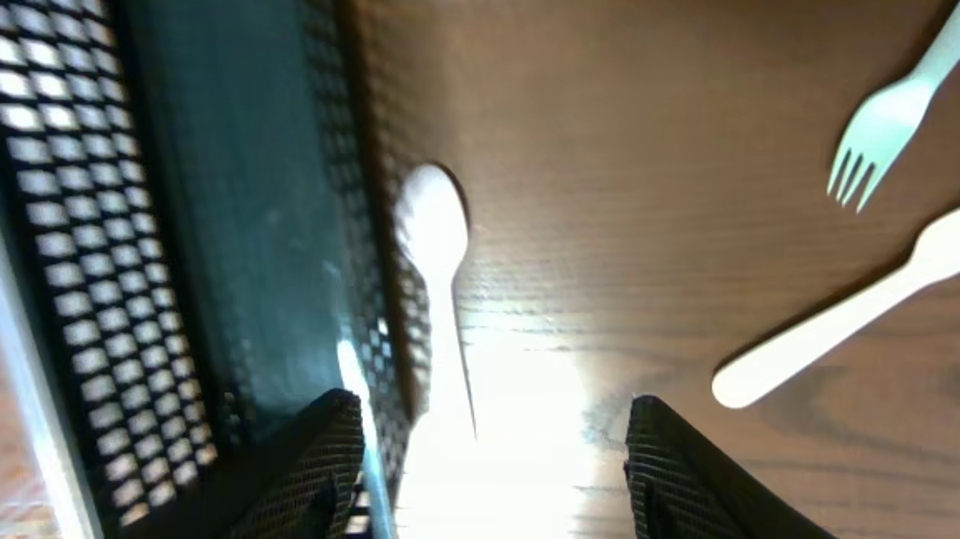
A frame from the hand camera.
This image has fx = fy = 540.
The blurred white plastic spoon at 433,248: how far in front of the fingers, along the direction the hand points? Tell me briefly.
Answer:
Roughly 17 cm ahead of the tips.
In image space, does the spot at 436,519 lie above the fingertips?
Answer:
No.
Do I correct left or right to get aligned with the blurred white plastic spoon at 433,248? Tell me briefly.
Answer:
Left, no doubt.
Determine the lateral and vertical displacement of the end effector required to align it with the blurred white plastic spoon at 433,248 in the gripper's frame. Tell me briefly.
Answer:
You'd move 3 cm to the left and 4 cm down.
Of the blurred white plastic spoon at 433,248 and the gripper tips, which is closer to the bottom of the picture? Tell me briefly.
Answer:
The gripper tips are closer to the bottom edge than the blurred white plastic spoon at 433,248.
